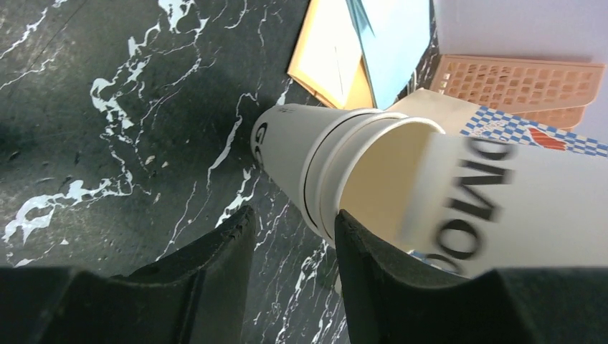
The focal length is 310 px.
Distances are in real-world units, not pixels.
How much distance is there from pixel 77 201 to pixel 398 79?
0.43m

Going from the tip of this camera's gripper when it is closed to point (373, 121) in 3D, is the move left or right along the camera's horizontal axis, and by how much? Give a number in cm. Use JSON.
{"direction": "right", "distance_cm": 4.1}

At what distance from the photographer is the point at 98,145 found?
17.2cm

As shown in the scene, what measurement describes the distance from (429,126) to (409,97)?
1.221 ft

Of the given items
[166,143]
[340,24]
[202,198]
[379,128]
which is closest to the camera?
[379,128]

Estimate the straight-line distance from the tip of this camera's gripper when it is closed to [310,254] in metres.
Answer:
0.29

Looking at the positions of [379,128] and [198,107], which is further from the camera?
[198,107]

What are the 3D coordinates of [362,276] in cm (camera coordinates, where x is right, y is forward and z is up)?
(1.7, 8.2, -2.7)

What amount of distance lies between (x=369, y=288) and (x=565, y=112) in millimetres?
718

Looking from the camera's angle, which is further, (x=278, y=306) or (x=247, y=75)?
(x=278, y=306)

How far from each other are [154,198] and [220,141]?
65 millimetres

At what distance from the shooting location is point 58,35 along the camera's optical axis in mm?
144

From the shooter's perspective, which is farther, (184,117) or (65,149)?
(184,117)

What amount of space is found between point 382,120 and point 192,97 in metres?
0.13

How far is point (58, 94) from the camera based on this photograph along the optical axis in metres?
0.15

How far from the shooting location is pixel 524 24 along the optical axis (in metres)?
0.54

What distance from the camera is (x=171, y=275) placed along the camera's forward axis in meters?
0.07

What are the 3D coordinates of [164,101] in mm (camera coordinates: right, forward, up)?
(-85, 196, 47)

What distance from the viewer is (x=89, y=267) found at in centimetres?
18.7

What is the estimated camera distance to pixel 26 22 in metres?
0.14

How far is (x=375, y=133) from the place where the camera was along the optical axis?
0.15 metres

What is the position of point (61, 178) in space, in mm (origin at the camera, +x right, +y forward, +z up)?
(-125, 162, -2)

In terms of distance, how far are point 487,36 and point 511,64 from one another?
0.258 feet

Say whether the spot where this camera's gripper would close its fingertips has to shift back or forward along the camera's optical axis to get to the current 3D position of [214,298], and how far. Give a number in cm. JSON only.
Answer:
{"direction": "back", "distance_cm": 7.2}

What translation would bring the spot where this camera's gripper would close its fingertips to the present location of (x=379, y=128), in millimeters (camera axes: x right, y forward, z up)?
(42, 2, 40)

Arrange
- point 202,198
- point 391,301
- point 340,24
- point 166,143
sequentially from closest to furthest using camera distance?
point 391,301 → point 166,143 → point 202,198 → point 340,24

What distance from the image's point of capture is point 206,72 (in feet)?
0.70
